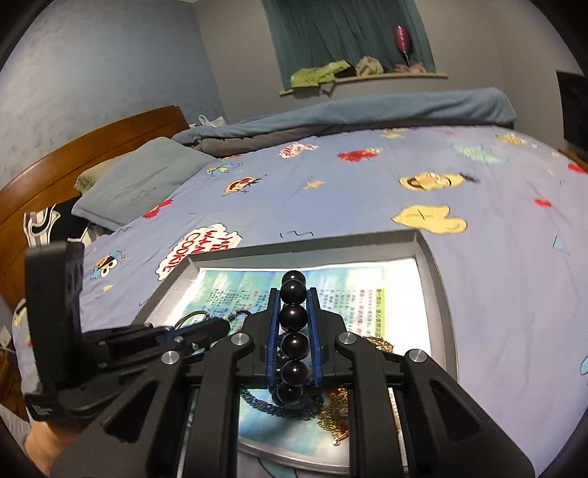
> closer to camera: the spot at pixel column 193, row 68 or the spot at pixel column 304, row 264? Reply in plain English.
Of the spot at pixel column 193, row 68 and the spot at pixel column 304, row 264, the lower depth value goes to the spot at pixel column 304, row 264.
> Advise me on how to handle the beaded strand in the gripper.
Grip it gently and lift it slowly so the string doesn't snap or snag on the other strands in the tray.
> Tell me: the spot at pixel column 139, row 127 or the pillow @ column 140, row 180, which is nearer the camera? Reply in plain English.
Of the spot at pixel column 139, row 127 and the pillow @ column 140, row 180, the lower depth value goes to the pillow @ column 140, row 180.
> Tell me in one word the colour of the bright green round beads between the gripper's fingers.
Black
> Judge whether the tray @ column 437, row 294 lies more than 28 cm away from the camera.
No.
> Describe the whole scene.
A gripper holds a string of shiny black beads over a gray-rimmed tray containing a printed sheet and some chains and other strands. The tray rests on a bed with a lavender sheet covered in cartoon prints, with pillows against a wooden headboard. Behind the bed is a window with a dark curtain and some cloth items on its sill.
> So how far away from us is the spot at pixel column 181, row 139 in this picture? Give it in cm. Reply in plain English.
The depth at the spot at pixel column 181, row 139 is 119.1 cm.
